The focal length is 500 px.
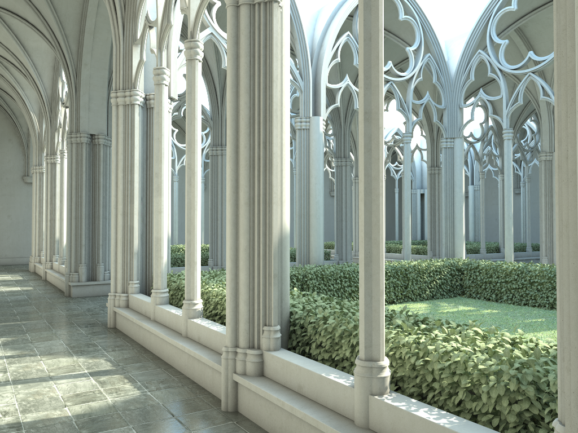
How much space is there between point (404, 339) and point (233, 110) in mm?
2582

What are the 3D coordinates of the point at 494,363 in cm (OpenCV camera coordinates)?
(128, 92, 312)

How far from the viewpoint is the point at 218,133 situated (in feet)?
48.1

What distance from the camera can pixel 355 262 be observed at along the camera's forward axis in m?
23.1

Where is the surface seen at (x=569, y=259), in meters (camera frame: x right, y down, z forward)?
(1.25, 0.19, 2.22)

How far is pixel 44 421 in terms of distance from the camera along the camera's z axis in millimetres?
4407

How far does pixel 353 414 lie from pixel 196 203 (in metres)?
3.53

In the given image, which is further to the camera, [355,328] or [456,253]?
[456,253]

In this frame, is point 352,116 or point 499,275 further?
point 352,116

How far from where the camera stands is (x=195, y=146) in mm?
6242

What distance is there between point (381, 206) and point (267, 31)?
87.9 inches

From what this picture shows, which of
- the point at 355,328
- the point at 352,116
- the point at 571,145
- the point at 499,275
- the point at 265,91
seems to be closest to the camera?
the point at 571,145

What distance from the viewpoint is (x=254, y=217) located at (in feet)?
15.4

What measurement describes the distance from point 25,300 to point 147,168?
5.40 meters

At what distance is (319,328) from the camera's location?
14.8 feet

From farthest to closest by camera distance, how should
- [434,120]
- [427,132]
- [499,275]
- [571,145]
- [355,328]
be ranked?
[427,132]
[434,120]
[499,275]
[355,328]
[571,145]

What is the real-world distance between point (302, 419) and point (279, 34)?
3413mm

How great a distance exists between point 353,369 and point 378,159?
176 centimetres

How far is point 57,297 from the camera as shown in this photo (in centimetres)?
1212

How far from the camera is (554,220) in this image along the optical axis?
51.1 feet

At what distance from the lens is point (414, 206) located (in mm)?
30926

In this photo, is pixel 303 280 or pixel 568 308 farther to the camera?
pixel 303 280

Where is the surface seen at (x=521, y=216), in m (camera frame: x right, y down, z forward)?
(11.93, -0.01, 25.64)
